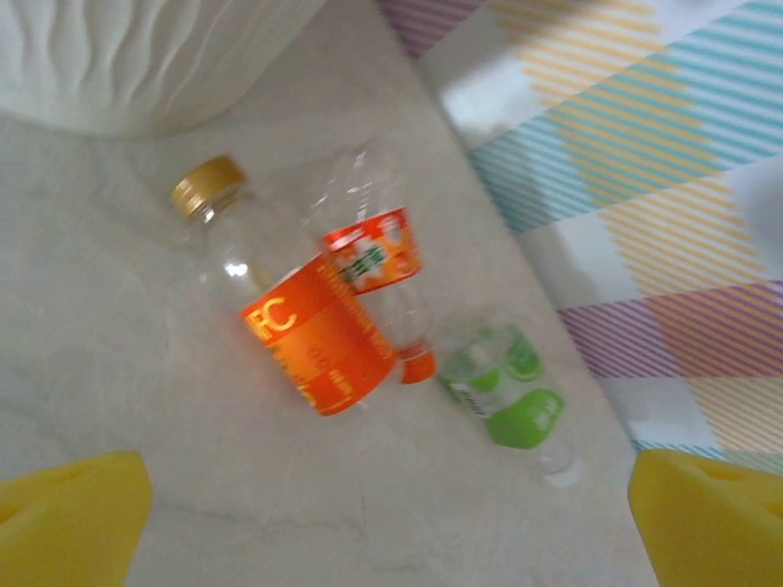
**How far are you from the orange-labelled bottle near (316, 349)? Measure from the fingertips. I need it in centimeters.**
Looks like 16.4 centimeters.

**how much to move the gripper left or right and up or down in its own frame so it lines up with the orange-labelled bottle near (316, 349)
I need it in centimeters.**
You'd move 3.6 centimeters left and 6.4 centimeters down.

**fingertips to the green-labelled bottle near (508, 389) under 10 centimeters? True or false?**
False.

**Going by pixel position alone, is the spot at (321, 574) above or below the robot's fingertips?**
In the picture, the spot at (321, 574) is below the robot's fingertips.

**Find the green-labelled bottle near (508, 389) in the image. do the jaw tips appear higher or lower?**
In the image, the jaw tips appear lower than the green-labelled bottle near (508, 389).

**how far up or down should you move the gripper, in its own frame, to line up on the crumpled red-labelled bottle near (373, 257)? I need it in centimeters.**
Move 3.3 centimeters down.

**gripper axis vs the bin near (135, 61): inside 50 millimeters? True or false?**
False.

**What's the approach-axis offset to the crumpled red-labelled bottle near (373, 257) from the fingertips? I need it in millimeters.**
199 millimeters more.

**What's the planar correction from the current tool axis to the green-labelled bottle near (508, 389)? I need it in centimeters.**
It's 8.5 centimeters right and 13.0 centimeters down.

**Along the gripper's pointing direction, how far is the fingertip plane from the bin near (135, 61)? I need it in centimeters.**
14.3 centimeters or so.

